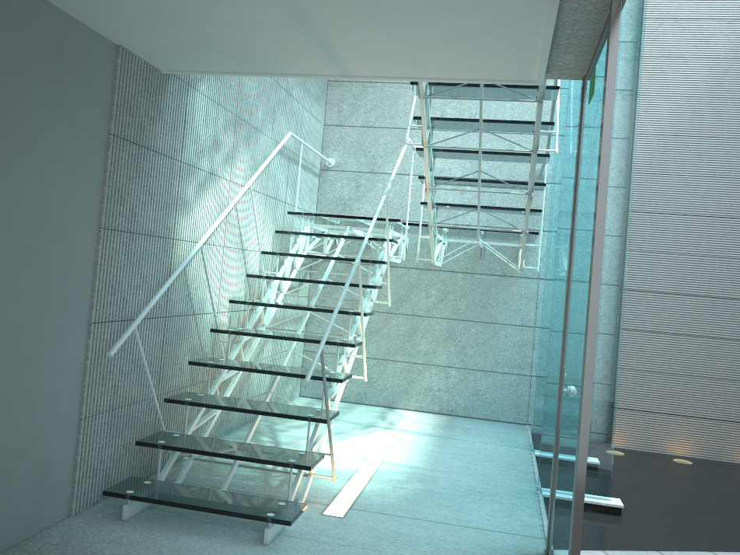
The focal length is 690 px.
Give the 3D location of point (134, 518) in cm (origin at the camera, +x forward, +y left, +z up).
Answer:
(295, 100, -102)

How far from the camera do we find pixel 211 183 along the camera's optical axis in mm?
3939

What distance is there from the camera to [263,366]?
3673 mm

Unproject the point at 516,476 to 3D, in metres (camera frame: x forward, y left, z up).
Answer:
(4.16, -0.87, -1.18)

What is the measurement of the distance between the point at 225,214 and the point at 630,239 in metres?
3.27

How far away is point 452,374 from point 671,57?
3.10 metres

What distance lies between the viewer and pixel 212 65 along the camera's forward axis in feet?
10.2

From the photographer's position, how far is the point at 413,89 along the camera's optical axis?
3994mm

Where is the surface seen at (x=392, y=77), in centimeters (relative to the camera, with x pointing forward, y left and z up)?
(304, -10, 89)

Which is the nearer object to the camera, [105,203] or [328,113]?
[105,203]

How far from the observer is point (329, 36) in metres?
2.58

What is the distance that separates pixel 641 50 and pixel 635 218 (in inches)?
75.0

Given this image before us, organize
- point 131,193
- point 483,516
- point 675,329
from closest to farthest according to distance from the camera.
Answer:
point 131,193 → point 483,516 → point 675,329

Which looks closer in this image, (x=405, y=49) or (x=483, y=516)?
(x=405, y=49)

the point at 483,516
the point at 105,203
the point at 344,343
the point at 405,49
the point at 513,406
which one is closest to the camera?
the point at 405,49

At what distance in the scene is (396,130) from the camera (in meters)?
6.00

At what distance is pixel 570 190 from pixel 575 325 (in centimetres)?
96

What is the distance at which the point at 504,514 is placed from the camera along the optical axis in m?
3.44

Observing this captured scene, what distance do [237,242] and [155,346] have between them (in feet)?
3.66

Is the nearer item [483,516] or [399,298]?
[483,516]

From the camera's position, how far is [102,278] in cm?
297

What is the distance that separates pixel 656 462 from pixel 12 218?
4550mm

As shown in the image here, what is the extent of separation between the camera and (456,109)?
5.89 metres
